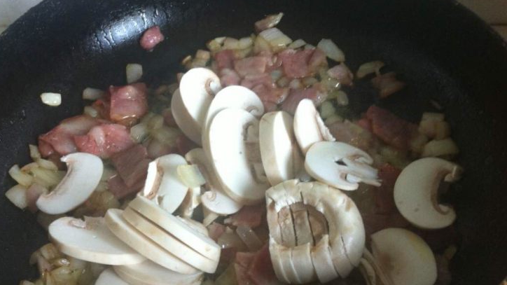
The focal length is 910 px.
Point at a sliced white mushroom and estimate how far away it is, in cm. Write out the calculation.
Position in the image: (169, 241)
Edge pixels: (123, 212), (214, 270)
Size in the image = √((214 - 123)² + (270 - 212)²) = 108 px
Real size ≈ 4.5 cm
Distance from the camera = focal length · real size / size in the image = 910 · 4.5 / 108 = 37.9 cm
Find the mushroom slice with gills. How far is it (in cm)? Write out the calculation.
Position in the image: (91, 241)
Edge pixels: (48, 226), (143, 260)
Size in the image = √((143 - 48)² + (260 - 226)²) = 101 px
Real size ≈ 4.4 cm
Distance from the camera = focal length · real size / size in the image = 910 · 4.4 / 101 = 39.6 cm
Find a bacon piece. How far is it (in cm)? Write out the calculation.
Position in the image: (66, 135)
Edge pixels: (40, 151), (95, 118)
Size in the image = √((95 - 40)² + (151 - 118)²) = 64 px
Real size ≈ 3.2 cm
Distance from the camera = focal length · real size / size in the image = 910 · 3.2 / 64 = 45.5 cm
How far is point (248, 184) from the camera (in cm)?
41.8
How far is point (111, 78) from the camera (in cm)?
48.4
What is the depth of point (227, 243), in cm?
41.4
